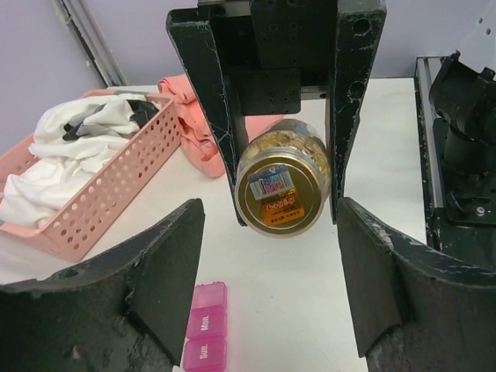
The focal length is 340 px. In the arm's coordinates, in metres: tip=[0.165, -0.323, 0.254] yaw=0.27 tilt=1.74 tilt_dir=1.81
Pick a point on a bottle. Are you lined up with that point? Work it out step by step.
Bottle: pixel (283, 180)
Going straight down, the gripper lands at: (269, 204)
Gap right in the picture ≈ 0.008 m
Gap up in the picture ≈ 0.005 m
Picture right, in the arm's axes = (cos(yaw), sin(yaw)) = (cos(0.27), sin(0.27)) = (0.964, 0.267)
Picture up, in the arm's axes = (-sin(yaw), cos(yaw)) = (-0.267, 0.964)
Move = gap right × picture right + gap up × picture up = 0.008 × (0.964, 0.267) + 0.005 × (-0.267, 0.964) = (0.006, 0.007) m
Goal = tip + move = (0.165, -0.323) + (0.006, 0.007) = (0.171, -0.316) m
Distance to move = √(0.006² + 0.007²) = 0.009 m
Lined up (within 0.02 m)? 0.009 < 0.02, so yes
